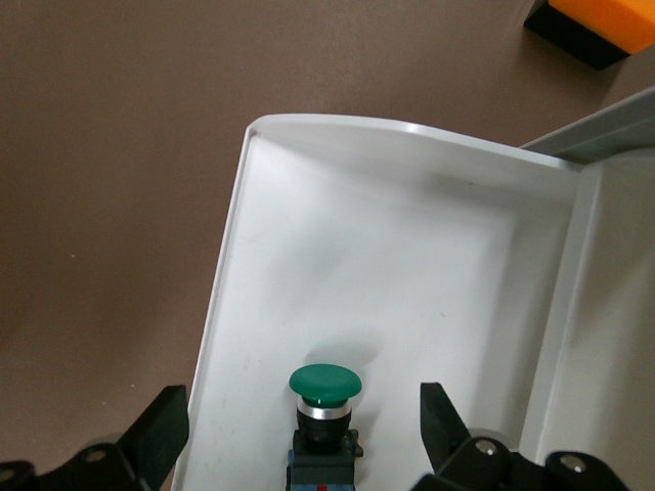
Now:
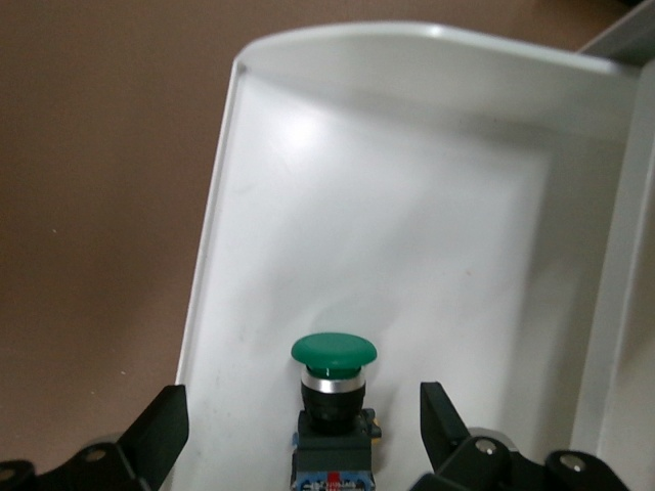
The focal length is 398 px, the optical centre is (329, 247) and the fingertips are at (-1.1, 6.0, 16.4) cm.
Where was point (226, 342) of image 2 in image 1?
[232, 369]
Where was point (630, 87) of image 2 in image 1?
[575, 176]
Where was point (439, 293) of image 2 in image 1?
[417, 332]
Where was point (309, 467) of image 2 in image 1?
[302, 481]
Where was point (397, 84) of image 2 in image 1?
[387, 155]
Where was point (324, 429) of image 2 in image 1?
[315, 448]
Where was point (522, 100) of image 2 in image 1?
[491, 174]
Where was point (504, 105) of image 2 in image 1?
[476, 176]
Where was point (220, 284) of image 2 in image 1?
[229, 320]
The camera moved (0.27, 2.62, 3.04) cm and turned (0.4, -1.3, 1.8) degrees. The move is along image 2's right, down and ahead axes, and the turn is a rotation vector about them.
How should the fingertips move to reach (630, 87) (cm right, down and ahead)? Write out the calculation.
Match in image 1: (575, 176)
Lens distortion: small
Without the rotation = (575, 176) rotated by (-0.4, 1.3, -1.8) degrees = (585, 170)
Parallax in y = 170 − 87 = 83 px
Pixels from centre = 170 − 247 = -77 px
Depth = (focal length × move down − pixels from centre × move ahead) / parallax = (398 × 2.62 − (-77) × 3.04) / 83 = (1042.76 − (-234.08)) / 83 = 1276.84 / 83 = 15.4 cm
Right of the camera = (x − centre x) × depth / focal length = (630 − 329) × 15.4 / 398 = 11.6 cm
Down from the camera = (y − centre y) × depth / focal length = (87 − 247) × 15.4 / 398 = -6.2 cm
Offset = (right, down, depth) − fingertips = (11.6, -6.2, 15.4) − (-1.1, 6.0, 16.4) = (12.7, -12.2, -1.0) cm
Is that point where the fingertips would close? no
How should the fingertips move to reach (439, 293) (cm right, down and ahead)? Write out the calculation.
Match in image 1: (417, 332)
Lens distortion: small
Without the rotation = (417, 332) rotated by (-0.4, 1.3, -1.8) degrees = (429, 332)
Parallax in y = 332 − 293 = 39 px
Pixels from centre = 332 − 247 = 85 px
Depth = (focal length × move down − pixels from centre × move ahead) / parallax = (398 × 2.62 − 85 × 3.04) / 39 = (1042.76 − 258.4) / 39 = 784.36 / 39 = 20.1 cm
Right of the camera = (x − centre x) × depth / focal length = (439 − 329) × 20.1 / 398 = 5.6 cm
Down from the camera = (y − centre y) × depth / focal length = (293 − 247) × 20.1 / 398 = 2.3 cm
Offset = (right, down, depth) − fingertips = (5.6, 2.3, 20.1) − (-1.1, 6.0, 16.4) = (6.7, -3.7, 3.7) cm
Is that point where the fingertips would close? no
